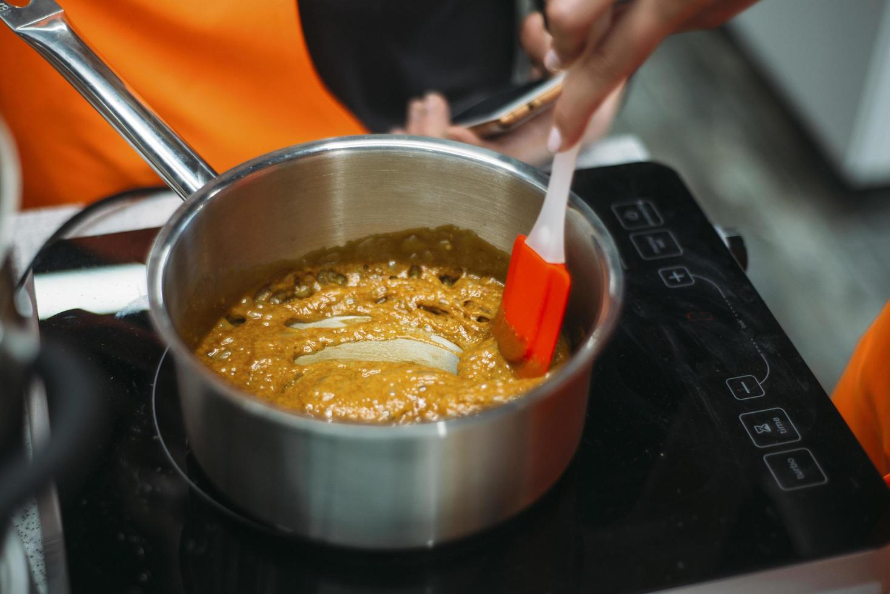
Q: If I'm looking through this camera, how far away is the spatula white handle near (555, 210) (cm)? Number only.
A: 49.1
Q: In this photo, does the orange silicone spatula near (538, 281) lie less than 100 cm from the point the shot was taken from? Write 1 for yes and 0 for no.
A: 1
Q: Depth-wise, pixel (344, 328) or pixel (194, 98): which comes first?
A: pixel (344, 328)
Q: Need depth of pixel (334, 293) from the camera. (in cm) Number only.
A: 56.2
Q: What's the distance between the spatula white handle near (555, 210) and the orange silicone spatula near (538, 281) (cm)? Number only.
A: 2.9
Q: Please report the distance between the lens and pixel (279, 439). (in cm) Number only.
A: 42.4
